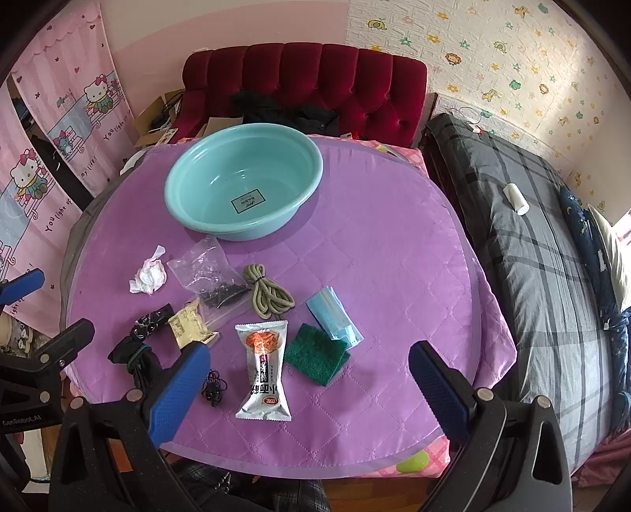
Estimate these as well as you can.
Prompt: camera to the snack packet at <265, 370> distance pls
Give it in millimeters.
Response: 298 millimeters.

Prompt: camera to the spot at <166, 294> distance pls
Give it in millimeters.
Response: 363 millimeters.

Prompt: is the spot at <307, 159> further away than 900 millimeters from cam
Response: No.

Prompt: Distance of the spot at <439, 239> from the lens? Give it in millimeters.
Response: 406 millimeters.

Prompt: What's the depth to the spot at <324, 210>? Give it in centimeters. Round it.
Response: 44 centimeters.

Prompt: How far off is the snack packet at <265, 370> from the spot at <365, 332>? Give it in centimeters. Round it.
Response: 15 centimeters.

